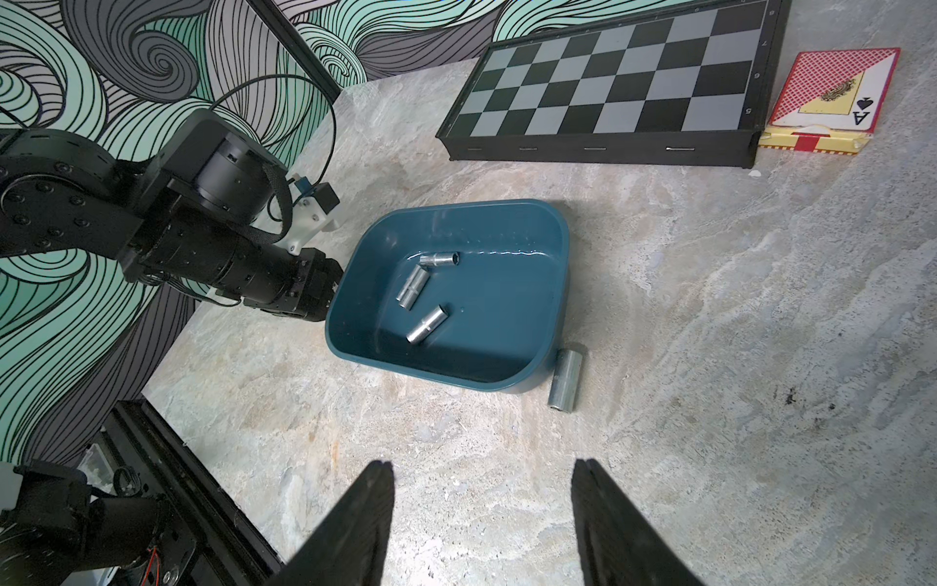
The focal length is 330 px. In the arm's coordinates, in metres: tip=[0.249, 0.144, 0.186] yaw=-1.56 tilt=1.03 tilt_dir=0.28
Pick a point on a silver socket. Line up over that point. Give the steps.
Silver socket: pixel (437, 316)
Going straight down, the gripper lands at: (580, 482)
Error right in the image: about -0.120 m
Error up in the image: about 0.140 m
Image right, in the arm's axes = (cos(yaw), sin(yaw)) = (cos(-1.56), sin(-1.56)) = (0.011, -1.000)
Image up, in the arm's axes = (-sin(yaw), cos(yaw)) = (1.000, 0.011)
Move = error right * image right + error up * image up = -0.120 * (0.011, -1.000) + 0.140 * (1.000, 0.011) = (0.139, 0.122) m
New position = tip + move = (0.249, 0.144) + (0.139, 0.122) = (0.388, 0.266) m
Length of the move = sqrt(0.139^2 + 0.122^2) = 0.185 m
Lined up already (within 0.02 m)? 0.185 >= 0.02, so no
